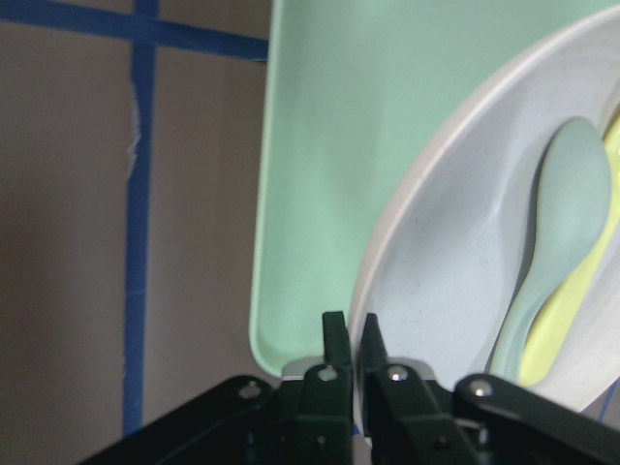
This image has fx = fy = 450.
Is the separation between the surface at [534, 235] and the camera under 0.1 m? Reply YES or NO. NO
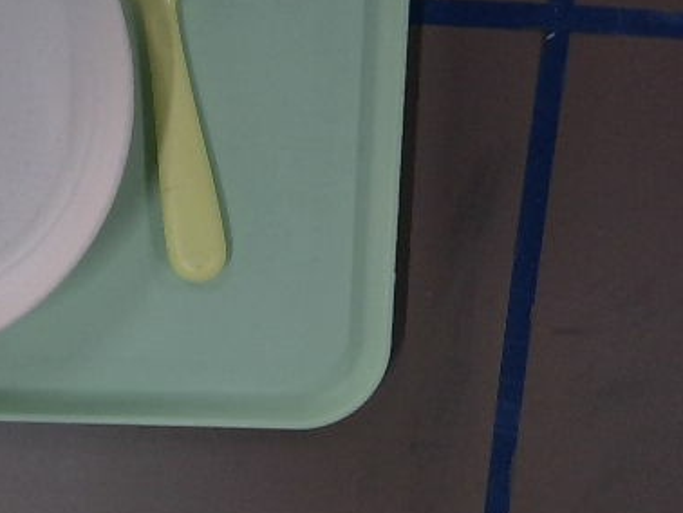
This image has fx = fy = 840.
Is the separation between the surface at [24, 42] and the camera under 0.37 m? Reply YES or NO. YES
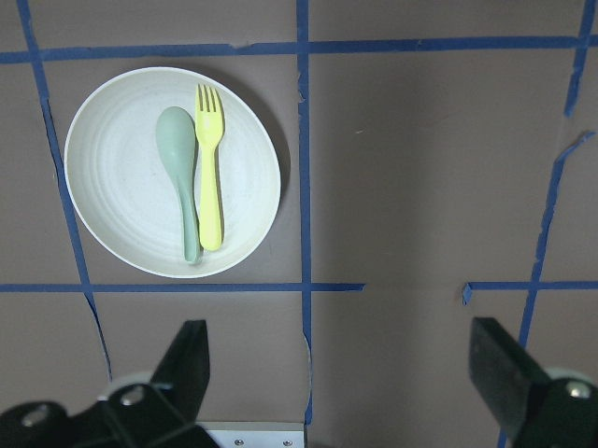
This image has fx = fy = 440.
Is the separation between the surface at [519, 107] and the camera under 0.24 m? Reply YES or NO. NO
